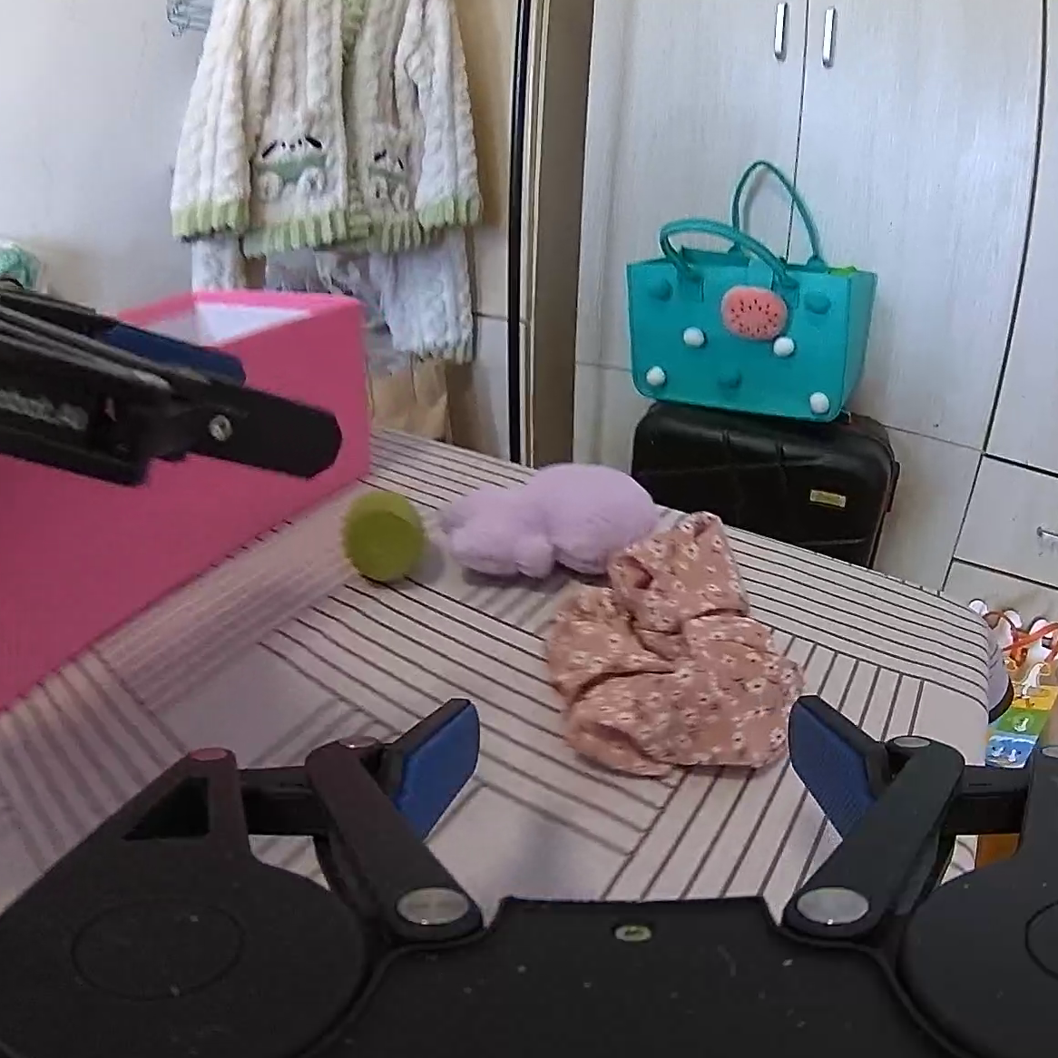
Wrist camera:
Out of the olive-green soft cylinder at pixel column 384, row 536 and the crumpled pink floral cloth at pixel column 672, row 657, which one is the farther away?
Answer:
the olive-green soft cylinder
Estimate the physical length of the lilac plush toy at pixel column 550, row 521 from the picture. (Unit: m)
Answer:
around 0.106 metres
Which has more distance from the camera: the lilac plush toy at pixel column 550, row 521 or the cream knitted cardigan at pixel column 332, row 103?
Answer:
the cream knitted cardigan
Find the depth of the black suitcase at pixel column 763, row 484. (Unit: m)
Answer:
around 0.882 metres
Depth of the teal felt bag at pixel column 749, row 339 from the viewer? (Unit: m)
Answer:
around 0.836 metres
